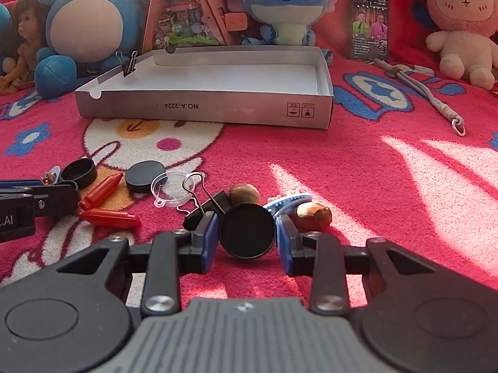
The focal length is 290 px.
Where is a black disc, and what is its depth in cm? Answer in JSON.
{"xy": [246, 227], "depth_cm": 14.5}
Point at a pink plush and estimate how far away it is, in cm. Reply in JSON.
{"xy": [464, 3], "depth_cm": 37.5}
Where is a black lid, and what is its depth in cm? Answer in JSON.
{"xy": [80, 171], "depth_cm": 22.1}
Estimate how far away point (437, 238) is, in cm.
15.5
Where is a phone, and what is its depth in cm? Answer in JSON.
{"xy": [370, 1], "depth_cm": 49.3}
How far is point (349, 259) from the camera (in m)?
0.083
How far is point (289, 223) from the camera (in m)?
0.116
